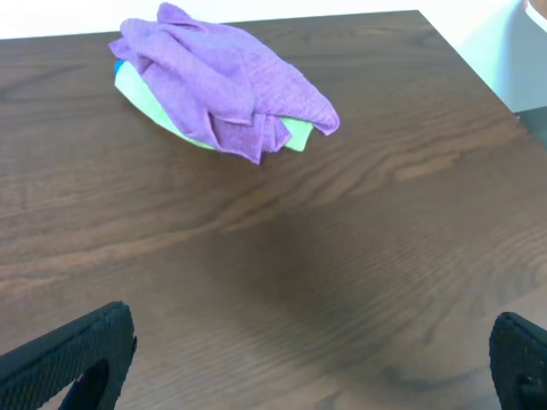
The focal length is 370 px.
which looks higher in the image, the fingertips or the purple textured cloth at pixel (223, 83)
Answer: The purple textured cloth at pixel (223, 83)
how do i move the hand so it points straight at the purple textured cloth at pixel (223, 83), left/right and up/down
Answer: Left: 8.8 centimetres, up: 2.7 centimetres
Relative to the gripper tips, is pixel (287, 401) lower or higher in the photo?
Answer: Lower
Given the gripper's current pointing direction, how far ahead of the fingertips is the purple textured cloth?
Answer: 31.3 centimetres
